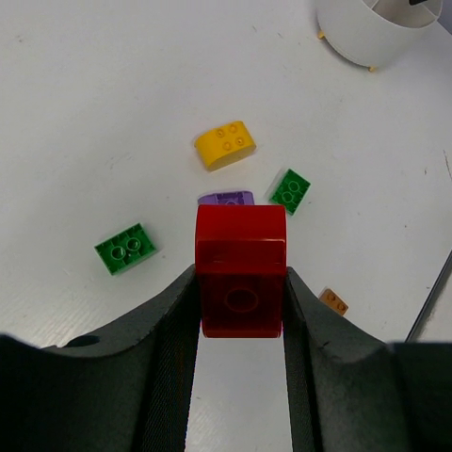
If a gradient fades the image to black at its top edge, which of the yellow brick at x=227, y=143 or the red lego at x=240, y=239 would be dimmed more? The yellow brick
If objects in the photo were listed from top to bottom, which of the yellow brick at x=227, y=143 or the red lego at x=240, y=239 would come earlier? The yellow brick
